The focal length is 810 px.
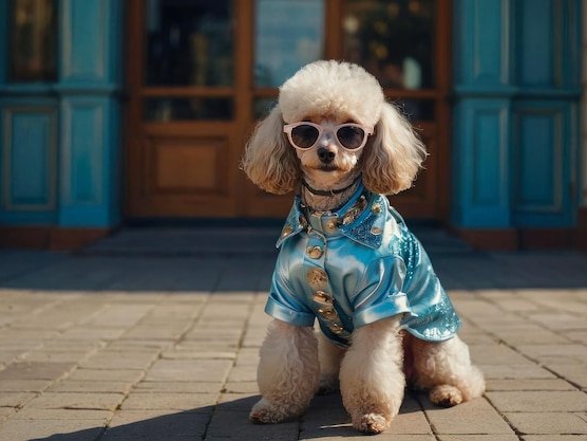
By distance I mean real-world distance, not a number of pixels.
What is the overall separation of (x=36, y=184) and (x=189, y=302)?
3.49 meters

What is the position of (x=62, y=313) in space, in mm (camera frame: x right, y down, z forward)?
(-1349, 544, 4777)

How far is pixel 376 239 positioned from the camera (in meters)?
2.63

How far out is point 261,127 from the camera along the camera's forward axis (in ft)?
9.09

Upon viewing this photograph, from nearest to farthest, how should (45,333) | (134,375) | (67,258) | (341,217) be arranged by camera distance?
1. (341,217)
2. (134,375)
3. (45,333)
4. (67,258)

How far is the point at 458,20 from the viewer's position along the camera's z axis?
7.90m

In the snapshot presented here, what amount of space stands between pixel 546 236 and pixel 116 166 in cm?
424

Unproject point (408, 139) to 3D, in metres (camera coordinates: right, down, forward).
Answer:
(0.39, -0.27, 2.74)

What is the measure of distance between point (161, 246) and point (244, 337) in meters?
3.50

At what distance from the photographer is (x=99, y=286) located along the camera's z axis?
19.1 feet

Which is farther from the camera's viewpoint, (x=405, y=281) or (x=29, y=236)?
(x=29, y=236)

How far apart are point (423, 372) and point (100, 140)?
549 cm

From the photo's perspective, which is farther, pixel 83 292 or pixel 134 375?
pixel 83 292

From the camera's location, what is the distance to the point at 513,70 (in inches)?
308

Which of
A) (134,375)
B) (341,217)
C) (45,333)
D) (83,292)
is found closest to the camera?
(341,217)

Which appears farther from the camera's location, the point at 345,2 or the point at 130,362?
the point at 345,2

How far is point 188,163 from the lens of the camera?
8.26m

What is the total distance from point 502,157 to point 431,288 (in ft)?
16.8

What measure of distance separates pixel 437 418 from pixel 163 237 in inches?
212

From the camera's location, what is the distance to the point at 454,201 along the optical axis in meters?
7.95

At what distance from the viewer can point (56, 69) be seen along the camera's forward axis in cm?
811

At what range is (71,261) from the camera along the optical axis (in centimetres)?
703

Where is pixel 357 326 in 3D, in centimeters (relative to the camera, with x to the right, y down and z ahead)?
(21, 34, 263)
